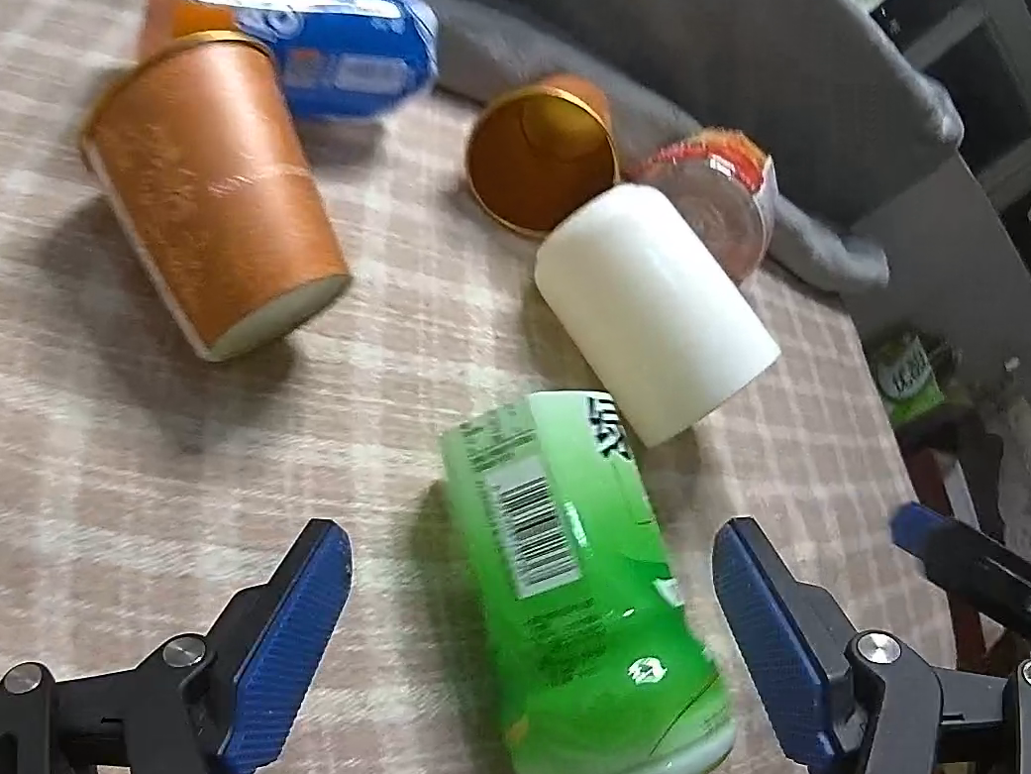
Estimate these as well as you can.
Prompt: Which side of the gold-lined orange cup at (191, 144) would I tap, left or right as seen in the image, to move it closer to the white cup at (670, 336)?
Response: Left

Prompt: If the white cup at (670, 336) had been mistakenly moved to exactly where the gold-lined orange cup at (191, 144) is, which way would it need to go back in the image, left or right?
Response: Right

